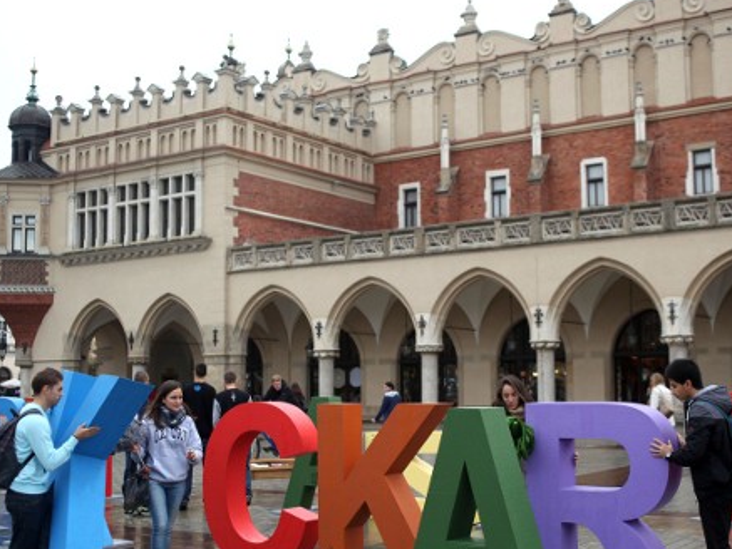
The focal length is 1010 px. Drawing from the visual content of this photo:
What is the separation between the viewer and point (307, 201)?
32.3 metres

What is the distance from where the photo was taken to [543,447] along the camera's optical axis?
6782 mm

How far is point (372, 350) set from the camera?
1293 inches

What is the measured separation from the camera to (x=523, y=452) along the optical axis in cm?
677

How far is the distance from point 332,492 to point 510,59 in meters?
26.1

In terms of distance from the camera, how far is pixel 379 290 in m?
30.6

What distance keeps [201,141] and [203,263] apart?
362 cm

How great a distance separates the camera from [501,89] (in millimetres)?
32164

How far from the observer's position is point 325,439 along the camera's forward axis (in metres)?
7.74

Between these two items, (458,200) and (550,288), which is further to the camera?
(458,200)

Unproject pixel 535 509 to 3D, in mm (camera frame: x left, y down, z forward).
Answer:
(-1160, 1615, 6814)

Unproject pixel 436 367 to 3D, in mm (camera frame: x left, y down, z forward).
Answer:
(-1891, 2499, 26920)

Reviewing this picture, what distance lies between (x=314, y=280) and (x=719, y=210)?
11.4 m

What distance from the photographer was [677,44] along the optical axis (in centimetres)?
2898

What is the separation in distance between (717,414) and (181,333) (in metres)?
30.4

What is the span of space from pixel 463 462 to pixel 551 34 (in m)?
26.8

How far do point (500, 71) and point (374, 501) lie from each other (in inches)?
1044

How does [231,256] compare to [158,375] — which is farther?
[158,375]

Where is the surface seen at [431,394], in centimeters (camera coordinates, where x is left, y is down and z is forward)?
(-176, 322, 2693)

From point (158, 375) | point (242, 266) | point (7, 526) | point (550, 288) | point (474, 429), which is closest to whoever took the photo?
point (474, 429)

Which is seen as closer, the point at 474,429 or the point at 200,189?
the point at 474,429

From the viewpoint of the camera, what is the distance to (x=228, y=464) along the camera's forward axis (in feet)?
27.5

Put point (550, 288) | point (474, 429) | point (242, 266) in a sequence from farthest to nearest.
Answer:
point (242, 266) > point (550, 288) > point (474, 429)
